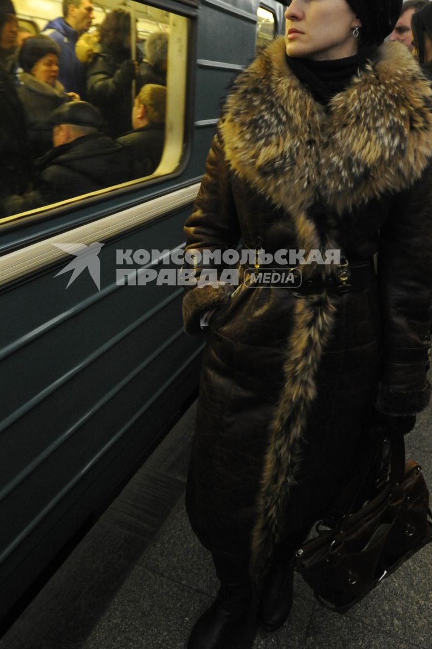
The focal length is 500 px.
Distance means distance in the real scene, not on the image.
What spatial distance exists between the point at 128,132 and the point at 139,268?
56cm

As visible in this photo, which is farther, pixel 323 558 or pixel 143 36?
pixel 143 36

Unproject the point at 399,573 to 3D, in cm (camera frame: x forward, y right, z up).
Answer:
(203, 68, -91)

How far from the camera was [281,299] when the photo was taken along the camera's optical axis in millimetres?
1211

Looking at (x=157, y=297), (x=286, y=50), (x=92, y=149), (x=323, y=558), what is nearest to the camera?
(x=286, y=50)

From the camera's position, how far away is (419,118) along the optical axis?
110 centimetres

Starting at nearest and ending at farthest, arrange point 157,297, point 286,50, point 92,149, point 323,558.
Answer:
point 286,50, point 323,558, point 92,149, point 157,297

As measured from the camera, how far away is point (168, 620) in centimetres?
182

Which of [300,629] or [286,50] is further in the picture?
[300,629]

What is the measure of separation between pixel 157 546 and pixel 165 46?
206 cm

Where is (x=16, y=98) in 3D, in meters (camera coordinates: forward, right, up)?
(1.36, -0.57, 0.65)

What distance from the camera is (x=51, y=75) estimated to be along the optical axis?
4.83ft

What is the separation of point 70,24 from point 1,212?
0.64 m

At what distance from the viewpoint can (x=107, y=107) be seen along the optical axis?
70.7 inches

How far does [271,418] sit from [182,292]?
4.40ft

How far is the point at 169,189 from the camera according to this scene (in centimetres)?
226

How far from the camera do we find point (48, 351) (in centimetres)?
165

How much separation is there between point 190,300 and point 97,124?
839mm

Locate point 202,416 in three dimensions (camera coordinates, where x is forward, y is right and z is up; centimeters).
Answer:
(143, -4, -25)

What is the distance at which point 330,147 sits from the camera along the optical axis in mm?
1083

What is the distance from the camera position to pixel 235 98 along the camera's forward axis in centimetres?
118

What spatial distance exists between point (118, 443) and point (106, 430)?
0.13 meters
